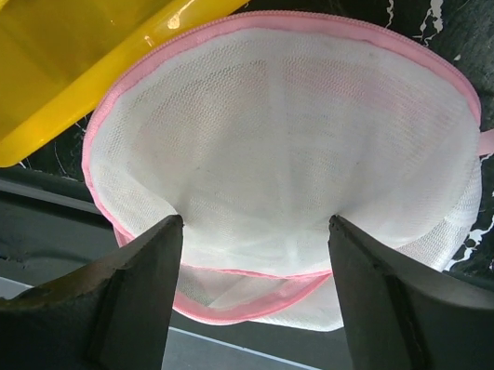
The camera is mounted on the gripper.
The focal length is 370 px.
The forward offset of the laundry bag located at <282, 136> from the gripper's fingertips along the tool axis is 0.008 m.
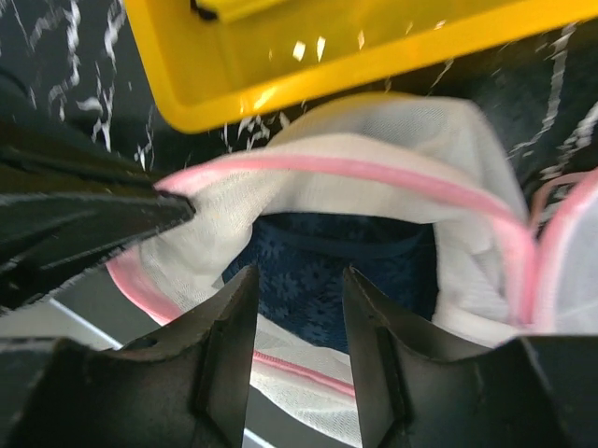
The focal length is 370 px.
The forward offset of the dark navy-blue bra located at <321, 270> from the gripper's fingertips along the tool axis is 0.013 m.
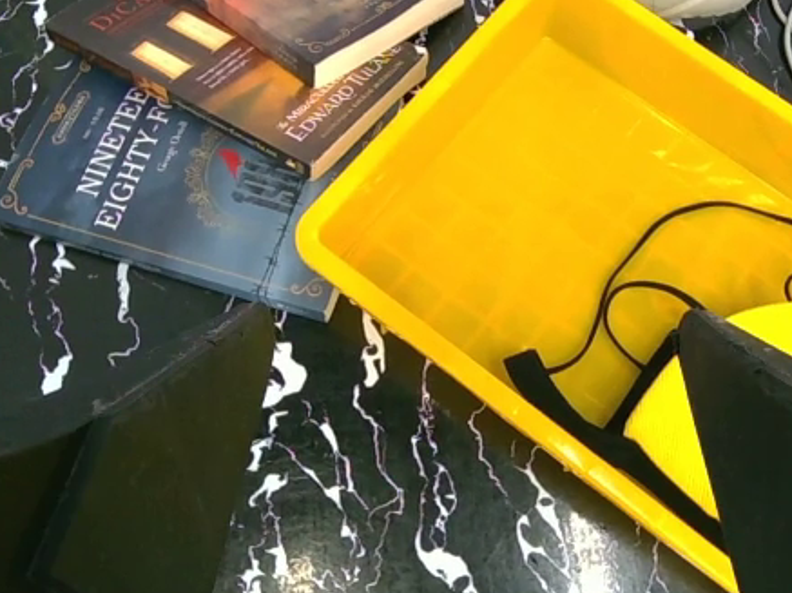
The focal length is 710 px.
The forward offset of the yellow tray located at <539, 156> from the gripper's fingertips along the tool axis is 0.250 m.
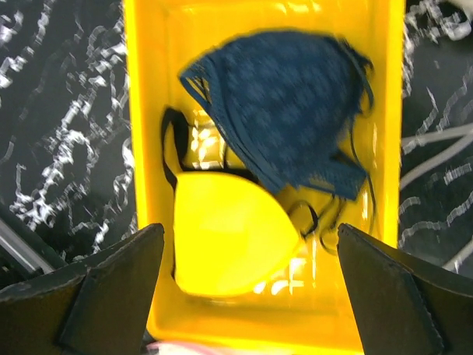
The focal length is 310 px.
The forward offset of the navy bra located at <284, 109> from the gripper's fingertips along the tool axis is 0.126 m.
